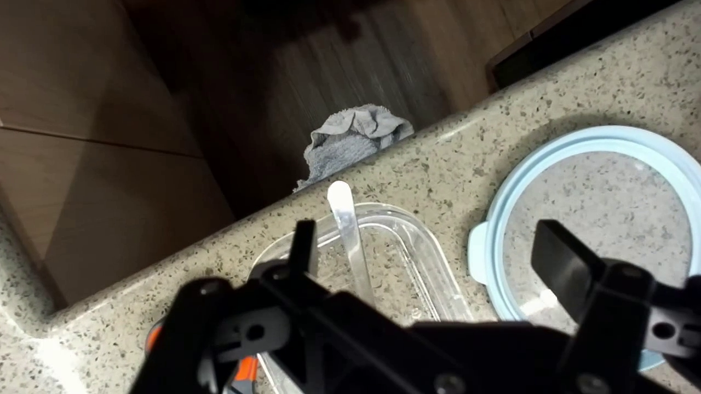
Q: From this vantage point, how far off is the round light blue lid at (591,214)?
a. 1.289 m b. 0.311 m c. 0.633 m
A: b
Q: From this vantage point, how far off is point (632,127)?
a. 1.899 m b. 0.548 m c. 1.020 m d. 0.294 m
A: d
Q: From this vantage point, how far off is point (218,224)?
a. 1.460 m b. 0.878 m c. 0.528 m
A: b
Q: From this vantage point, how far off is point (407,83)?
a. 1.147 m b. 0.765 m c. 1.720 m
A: a
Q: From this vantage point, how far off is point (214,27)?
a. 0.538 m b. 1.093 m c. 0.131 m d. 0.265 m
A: b
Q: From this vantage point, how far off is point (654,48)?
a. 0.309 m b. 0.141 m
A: a
